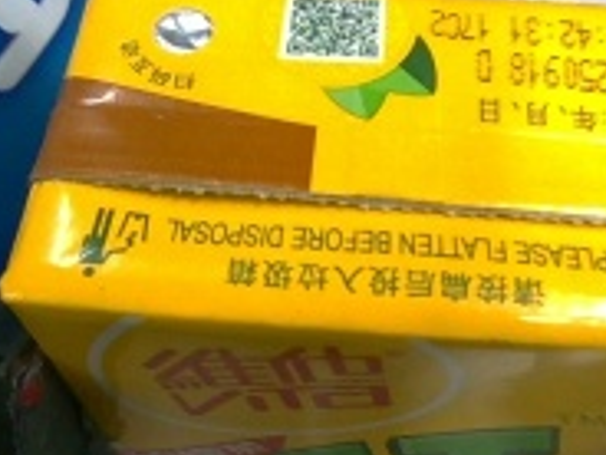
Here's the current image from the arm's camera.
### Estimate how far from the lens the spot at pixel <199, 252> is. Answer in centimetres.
6.3 centimeters

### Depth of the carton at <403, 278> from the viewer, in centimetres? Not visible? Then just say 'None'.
6.2 centimeters

